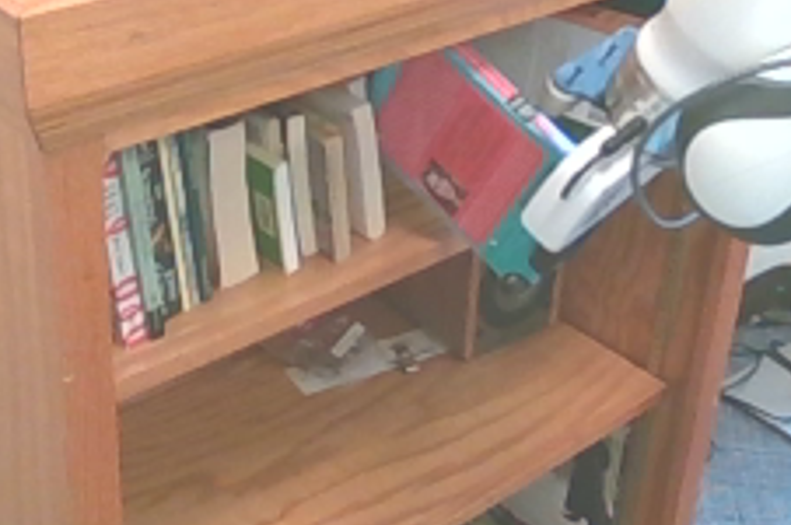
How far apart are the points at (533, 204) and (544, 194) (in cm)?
1.2
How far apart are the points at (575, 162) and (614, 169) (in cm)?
2.5
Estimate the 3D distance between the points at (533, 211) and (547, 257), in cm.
13.1
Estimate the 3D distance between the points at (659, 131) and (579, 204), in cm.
7.1
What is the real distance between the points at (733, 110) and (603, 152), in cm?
13.0
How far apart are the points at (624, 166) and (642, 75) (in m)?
0.060
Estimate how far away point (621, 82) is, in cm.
92.9
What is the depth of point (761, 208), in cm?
77.9
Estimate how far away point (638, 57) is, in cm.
91.3
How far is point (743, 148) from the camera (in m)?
0.773
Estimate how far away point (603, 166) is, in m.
0.912
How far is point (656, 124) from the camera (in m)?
0.916
